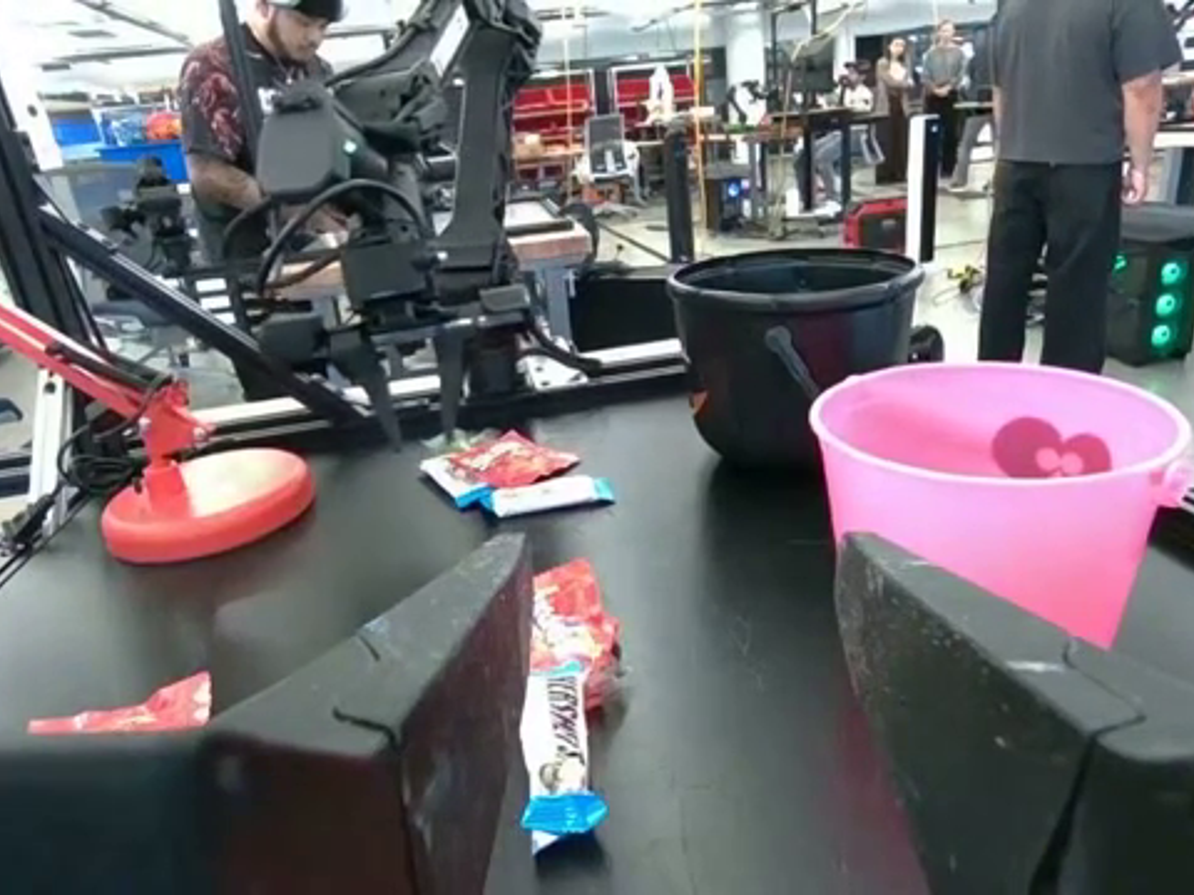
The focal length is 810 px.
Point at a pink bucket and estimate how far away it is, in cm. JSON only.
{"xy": [1003, 486], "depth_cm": 28.2}
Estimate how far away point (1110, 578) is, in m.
0.31
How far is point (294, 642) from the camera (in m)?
0.44
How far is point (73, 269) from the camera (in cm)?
68.2
